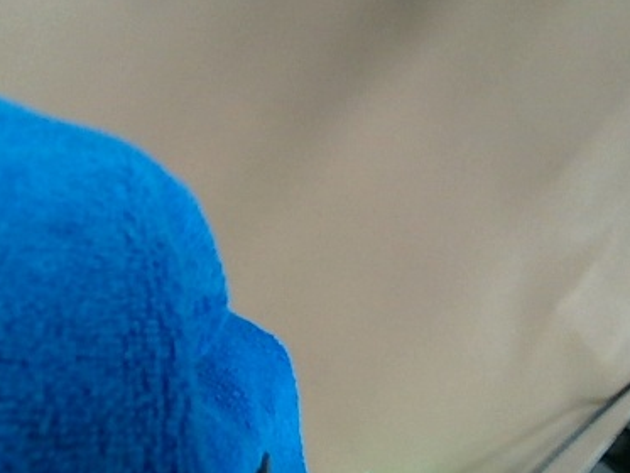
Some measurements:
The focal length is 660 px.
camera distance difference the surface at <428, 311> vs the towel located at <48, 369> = 0.502 m
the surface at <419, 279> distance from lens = 0.593 m
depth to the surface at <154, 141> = 0.453 m
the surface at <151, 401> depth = 0.108 m
